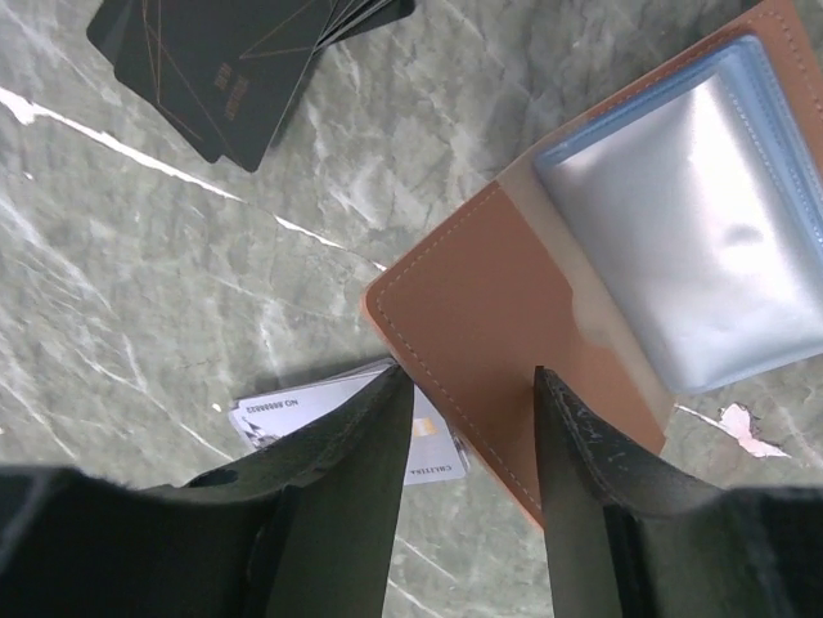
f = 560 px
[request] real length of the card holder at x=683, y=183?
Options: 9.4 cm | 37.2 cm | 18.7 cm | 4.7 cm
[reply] 9.4 cm
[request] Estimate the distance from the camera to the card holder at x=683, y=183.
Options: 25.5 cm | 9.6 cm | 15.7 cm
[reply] 15.7 cm
